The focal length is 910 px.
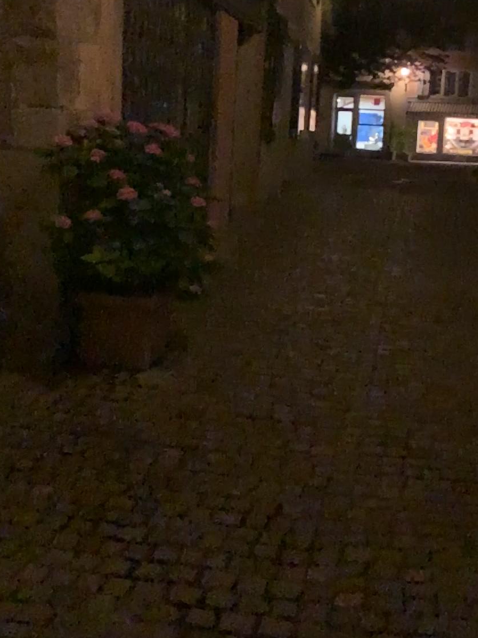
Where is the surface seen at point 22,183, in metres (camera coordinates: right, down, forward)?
(-1.08, -0.68, 4.53)

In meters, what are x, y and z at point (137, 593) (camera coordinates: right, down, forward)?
(-0.30, 0.82, 2.86)

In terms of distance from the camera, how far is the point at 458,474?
3695 millimetres

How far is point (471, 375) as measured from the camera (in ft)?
15.8

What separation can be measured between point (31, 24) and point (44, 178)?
0.76 meters

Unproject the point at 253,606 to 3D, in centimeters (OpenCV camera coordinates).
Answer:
(5, 85, 283)

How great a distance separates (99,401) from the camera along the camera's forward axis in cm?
437

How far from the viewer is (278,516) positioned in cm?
337

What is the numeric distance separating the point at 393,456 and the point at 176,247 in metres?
1.59

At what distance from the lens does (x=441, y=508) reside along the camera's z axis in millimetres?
3416

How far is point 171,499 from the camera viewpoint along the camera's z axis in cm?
345

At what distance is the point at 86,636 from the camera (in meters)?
2.65

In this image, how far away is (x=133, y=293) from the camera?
481 cm

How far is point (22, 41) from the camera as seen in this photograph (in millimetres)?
4390
